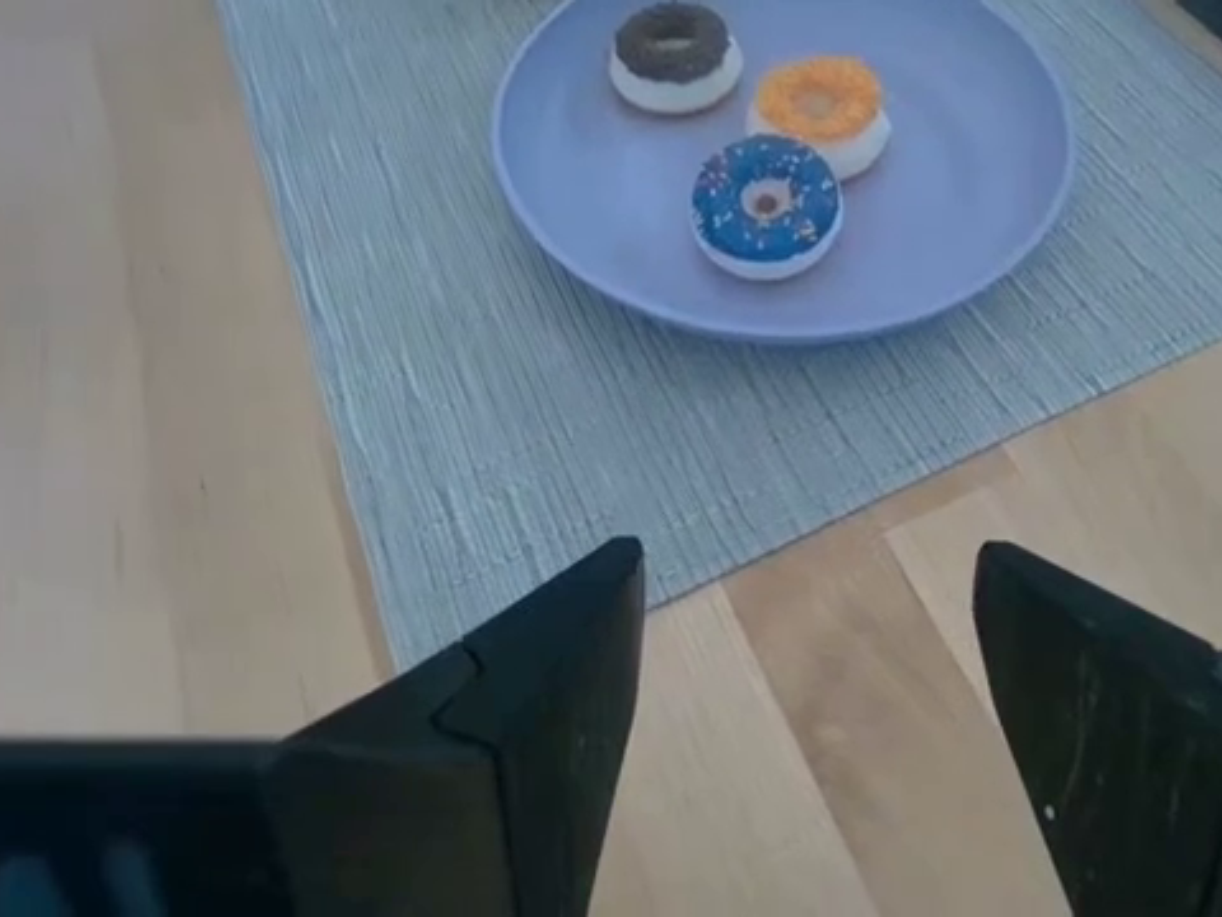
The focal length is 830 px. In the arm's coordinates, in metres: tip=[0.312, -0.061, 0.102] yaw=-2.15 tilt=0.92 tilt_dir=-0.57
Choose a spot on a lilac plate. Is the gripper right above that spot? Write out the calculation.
Lilac plate: at (968, 177)
Going straight down, the gripper lands at: (787, 777)
Offset right in the picture ≈ 0.071 m
Offset up in the picture ≈ 0.202 m
Picture right, in the arm's axes = (cos(yaw), sin(yaw)) = (cos(-2.15), sin(-2.15)) = (-0.547, -0.837)
Picture up, in the arm's axes = (-sin(yaw), cos(yaw)) = (0.837, -0.547)
Move = offset right × picture right + offset up × picture up = 0.071 × (-0.547, -0.837) + 0.202 × (0.837, -0.547) = (0.130, -0.170) m
Target = tip + move = (0.312, -0.061) + (0.130, -0.170) = (0.442, -0.231) m
Distance to move = √(0.130² + (-0.170)²) = 0.214 m
Lined up (within 0.02 m)? 0.214 ≥ 0.02, so no
